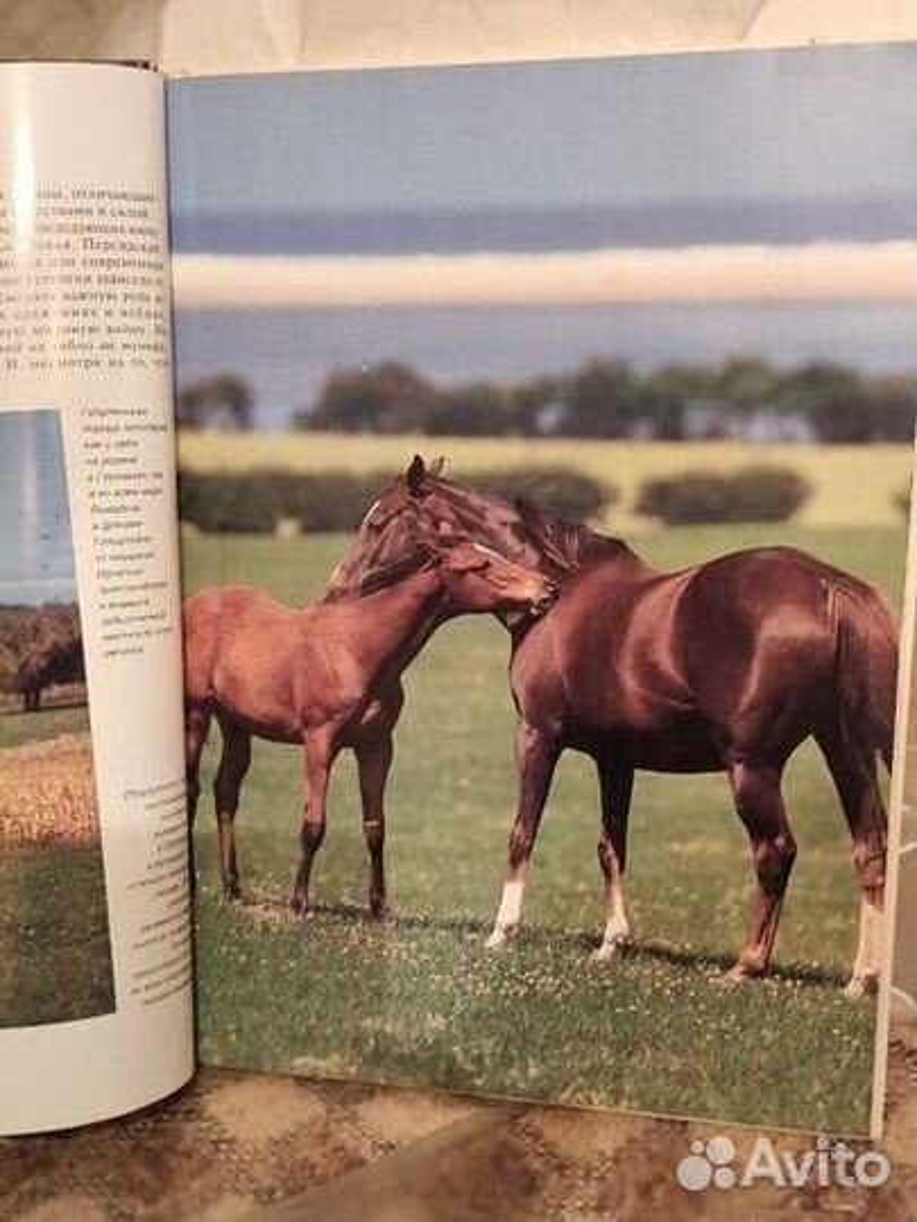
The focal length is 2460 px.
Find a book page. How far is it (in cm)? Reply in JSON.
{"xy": [660, 526], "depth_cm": 65.1}
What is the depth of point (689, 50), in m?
0.633
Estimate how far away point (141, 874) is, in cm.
66.2
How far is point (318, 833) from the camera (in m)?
0.677
